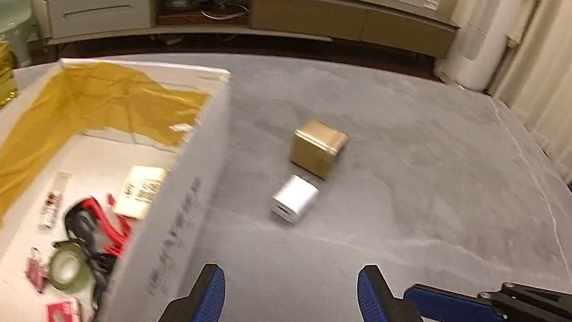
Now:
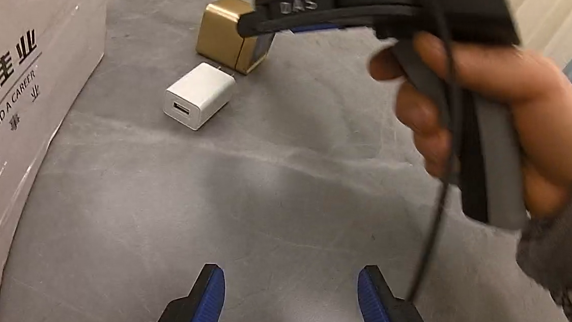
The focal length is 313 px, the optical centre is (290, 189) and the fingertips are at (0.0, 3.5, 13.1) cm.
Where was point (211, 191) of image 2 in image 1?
[299, 264]
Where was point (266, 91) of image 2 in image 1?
[339, 191]
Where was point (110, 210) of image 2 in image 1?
[234, 277]
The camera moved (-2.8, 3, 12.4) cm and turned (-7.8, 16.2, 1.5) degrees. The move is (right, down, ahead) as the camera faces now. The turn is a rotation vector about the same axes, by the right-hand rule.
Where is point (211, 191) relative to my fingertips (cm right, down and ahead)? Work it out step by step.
In image 1: (299, 264)
Lens distortion: small
Without the rotation = (299, 264) rotated by (7.8, -16.2, -1.5) degrees = (211, 222)
Parallax in y = 222 − 191 = 31 px
Pixels from centre = 222 − 189 = 33 px
Depth = (focal length × move down − pixels from centre × move ahead) / parallax = (313 × 3 − 33 × 12.4) / 31 = (939 − 409.2) / 31 = 529.8 / 31 = 17.1 cm
Right of the camera = (x − centre x) × depth / focal length = (211 − 290) × 17.1 / 313 = -4.3 cm
Down from the camera = (y − centre y) × depth / focal length = (191 − 189) × 17.1 / 313 = 0.1 cm
From the fingertips = (right, down, depth) − fingertips = (-4.3, 0.1, 17.1) − (0.0, 3.5, 13.1) = (-4.3, -3.4, 4.0) cm
Would closing now pinch that exact spot? no
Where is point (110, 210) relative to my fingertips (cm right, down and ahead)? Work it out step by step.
In image 1: (234, 277)
Lens distortion: too large to triangulate
Depth by eye ≈ 14.2 cm
Right of the camera ≈ -9.2 cm
Down from the camera ≈ 1.0 cm
From the fingertips = (right, down, depth) − fingertips = (-9.2, 1.0, 14.2) − (0.0, 3.5, 13.1) = (-9.2, -2.5, 1.1) cm
Would closing now pinch that exact spot? no
